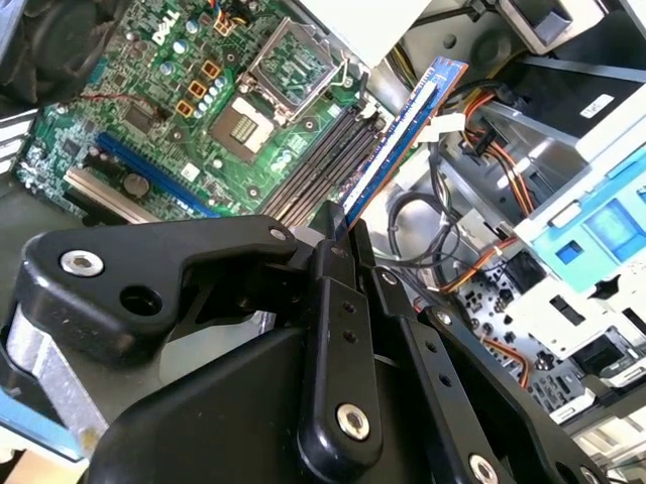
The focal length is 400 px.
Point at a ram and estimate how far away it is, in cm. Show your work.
Location: (399, 136)
Endpoints: (344, 210), (452, 61)
Size in pixels = √((452 - 344)² + (210 - 61)²) = 184 px
Real size ≈ 6.6 cm
Depth = focal length × real size / size in pixels = 400 × 6.6 / 184 = 14.3 cm
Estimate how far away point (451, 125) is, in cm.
28.7
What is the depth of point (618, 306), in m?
0.22
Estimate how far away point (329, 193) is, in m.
0.34
